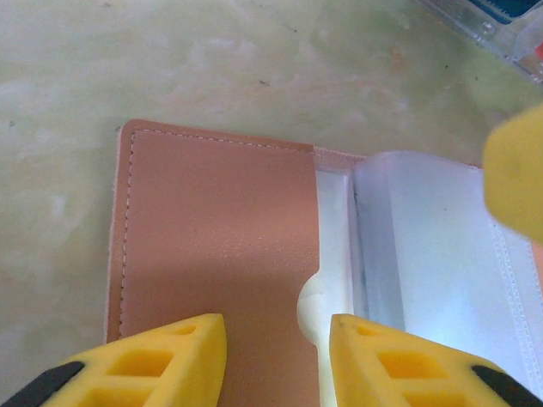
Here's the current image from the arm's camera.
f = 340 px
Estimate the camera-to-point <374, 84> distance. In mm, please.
140 millimetres

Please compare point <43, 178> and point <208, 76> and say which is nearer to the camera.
Point <43, 178>

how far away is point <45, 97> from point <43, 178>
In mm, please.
26 millimetres

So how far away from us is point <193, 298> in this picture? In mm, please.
96 millimetres

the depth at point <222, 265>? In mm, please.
101 millimetres

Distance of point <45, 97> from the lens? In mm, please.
102 millimetres

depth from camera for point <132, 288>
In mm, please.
92 millimetres

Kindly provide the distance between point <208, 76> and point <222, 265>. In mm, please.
66 millimetres

